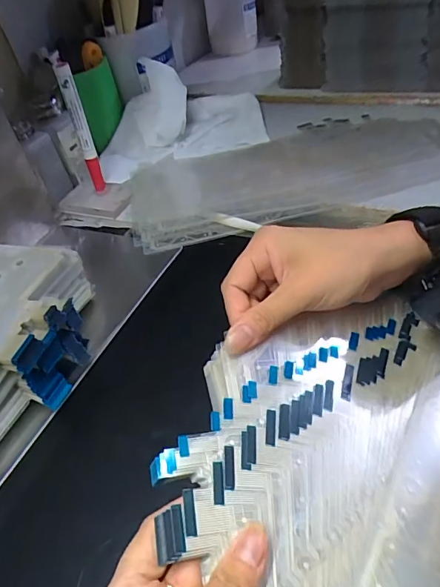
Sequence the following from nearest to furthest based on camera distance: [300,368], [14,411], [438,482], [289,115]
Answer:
[438,482], [300,368], [14,411], [289,115]

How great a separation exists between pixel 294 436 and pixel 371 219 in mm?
273

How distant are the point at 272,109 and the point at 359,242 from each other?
43.7cm

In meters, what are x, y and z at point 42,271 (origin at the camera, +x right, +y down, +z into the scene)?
(-0.148, -0.018, 0.354)

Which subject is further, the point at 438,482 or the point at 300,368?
the point at 300,368

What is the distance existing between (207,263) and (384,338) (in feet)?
0.62

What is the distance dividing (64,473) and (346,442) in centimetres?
20.8

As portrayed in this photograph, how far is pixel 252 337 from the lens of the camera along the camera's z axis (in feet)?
0.85

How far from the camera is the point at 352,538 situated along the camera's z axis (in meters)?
0.21

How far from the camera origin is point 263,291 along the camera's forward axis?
0.29 meters

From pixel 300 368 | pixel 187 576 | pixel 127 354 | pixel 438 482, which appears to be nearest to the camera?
pixel 187 576

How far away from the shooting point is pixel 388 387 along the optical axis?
0.26 meters

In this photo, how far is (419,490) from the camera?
219 mm

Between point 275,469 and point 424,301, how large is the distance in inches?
5.15

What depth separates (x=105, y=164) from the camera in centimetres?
59.9

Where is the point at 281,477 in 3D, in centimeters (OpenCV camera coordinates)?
(3.2, 9.7, 22.4)

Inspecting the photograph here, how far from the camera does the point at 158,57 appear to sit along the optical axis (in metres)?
0.61

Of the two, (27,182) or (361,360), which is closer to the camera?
(361,360)

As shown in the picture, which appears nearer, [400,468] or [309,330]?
[400,468]

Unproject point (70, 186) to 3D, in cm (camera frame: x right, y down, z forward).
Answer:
(-19.2, -13.8, 54.7)

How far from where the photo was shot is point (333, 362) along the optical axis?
0.887 ft

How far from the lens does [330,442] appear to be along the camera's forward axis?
23.8 cm

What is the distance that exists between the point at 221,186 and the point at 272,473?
0.36 m
